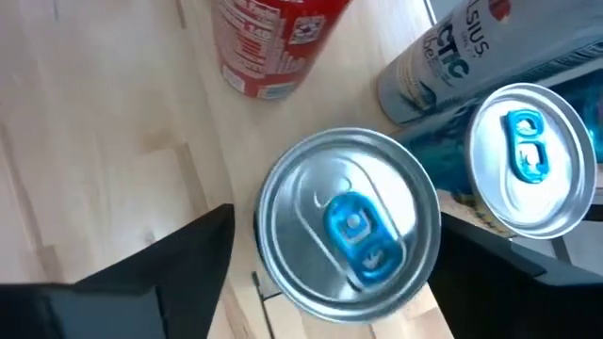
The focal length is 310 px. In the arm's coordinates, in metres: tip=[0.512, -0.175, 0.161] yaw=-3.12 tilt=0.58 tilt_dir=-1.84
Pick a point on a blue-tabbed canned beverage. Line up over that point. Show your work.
Blue-tabbed canned beverage: pixel (349, 226)
Going straight down, the gripper lands at: (328, 218)
Error right in the picture ≈ -0.003 m
Error up in the picture ≈ -0.003 m
Picture right, in the arm's axes = (cos(yaw), sin(yaw)) = (cos(-3.12), sin(-3.12)) = (-1.000, -0.022)
Picture up, in the arm's axes = (-sin(yaw), cos(yaw)) = (0.022, -1.000)
Move = error right × picture right + error up × picture up = -0.003 × (-1.000, -0.022) + (-0.003) × (0.022, -1.000) = (0.003, 0.003) m
Goal = tip + move = (0.512, -0.175) + (0.003, 0.003) = (0.515, -0.172) m
Length of the move = √(0.003² + 0.003²) = 0.004 m
Lined up to begin with (within 0.02 m)? 0.004 < 0.02, so yes
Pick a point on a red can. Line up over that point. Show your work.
Red can: pixel (268, 42)
Going straight down, the gripper lands at: (328, 218)
Error right in the picture ≈ -0.021 m
Error up in the picture ≈ 0.079 m
Picture right, in the arm's axes = (cos(yaw), sin(yaw)) = (cos(-3.12), sin(-3.12)) = (-1.000, -0.022)
Picture up, in the arm's axes = (-sin(yaw), cos(yaw)) = (0.022, -1.000)
Move = error right × picture right + error up × picture up = -0.021 × (-1.000, -0.022) + 0.079 × (0.022, -1.000) = (0.023, -0.079) m
Goal = tip + move = (0.512, -0.175) + (0.023, -0.079) = (0.535, -0.254) m
Length of the move = √(0.023² + (-0.079)²) = 0.082 m
Lined up to begin with (within 0.02 m)? 0.082 ≥ 0.02, so no
